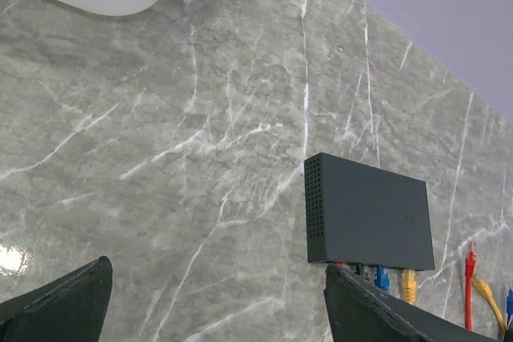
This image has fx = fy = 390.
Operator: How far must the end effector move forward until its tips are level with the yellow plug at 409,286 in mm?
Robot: 127
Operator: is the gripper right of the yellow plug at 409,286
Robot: No.
